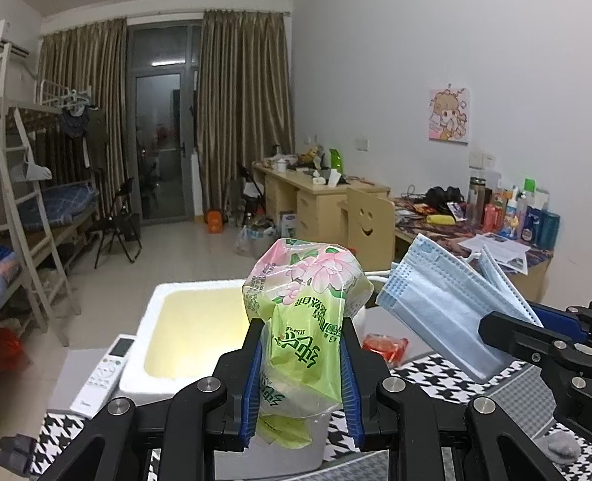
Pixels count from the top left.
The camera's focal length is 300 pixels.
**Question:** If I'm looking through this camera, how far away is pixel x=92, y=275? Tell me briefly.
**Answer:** 2.25m.

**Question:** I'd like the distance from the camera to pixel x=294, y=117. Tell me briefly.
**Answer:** Depth: 3.59m.

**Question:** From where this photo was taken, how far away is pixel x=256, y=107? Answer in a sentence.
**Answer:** It's 3.48m away.

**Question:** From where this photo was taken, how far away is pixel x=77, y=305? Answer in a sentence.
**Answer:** The depth is 1.69m.

